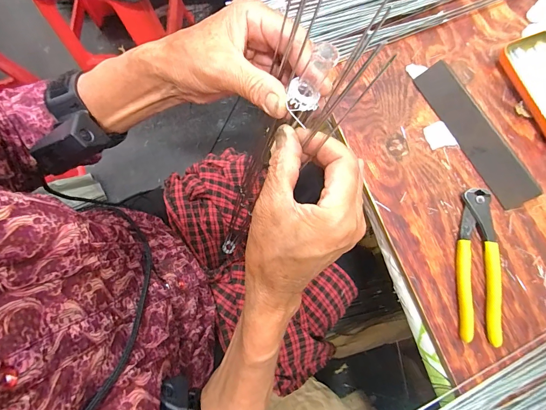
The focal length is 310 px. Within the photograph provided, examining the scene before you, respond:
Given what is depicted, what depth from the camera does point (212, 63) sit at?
21.3 centimetres

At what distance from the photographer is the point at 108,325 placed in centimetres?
23.5

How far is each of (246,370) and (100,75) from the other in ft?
0.899

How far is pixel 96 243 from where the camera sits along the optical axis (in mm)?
241

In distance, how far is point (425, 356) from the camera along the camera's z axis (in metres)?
0.358

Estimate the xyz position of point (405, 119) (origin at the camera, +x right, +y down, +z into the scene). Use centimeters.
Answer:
(16.8, -10.8, 39.0)

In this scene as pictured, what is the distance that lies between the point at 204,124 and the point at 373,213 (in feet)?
3.098

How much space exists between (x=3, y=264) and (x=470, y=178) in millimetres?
440

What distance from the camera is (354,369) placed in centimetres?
100.5

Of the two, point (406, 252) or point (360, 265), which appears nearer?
point (406, 252)

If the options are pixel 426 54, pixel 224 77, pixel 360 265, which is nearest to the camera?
pixel 224 77

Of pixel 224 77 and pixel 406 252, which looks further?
pixel 406 252

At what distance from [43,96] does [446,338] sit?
0.469m

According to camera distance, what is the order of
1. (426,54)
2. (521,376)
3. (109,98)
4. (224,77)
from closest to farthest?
(224,77) < (109,98) < (521,376) < (426,54)

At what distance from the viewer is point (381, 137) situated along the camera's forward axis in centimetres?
38.6

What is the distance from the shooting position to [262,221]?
21.2 centimetres

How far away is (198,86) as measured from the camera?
9.18 inches

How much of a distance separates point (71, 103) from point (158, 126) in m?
0.948

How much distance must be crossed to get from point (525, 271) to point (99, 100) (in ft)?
1.561

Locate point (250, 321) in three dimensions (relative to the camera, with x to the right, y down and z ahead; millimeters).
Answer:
(-17, 85, 224)

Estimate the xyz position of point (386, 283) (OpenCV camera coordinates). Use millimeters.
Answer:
(364, 251, 988)

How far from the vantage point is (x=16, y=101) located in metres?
0.279

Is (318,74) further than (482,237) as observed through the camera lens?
No
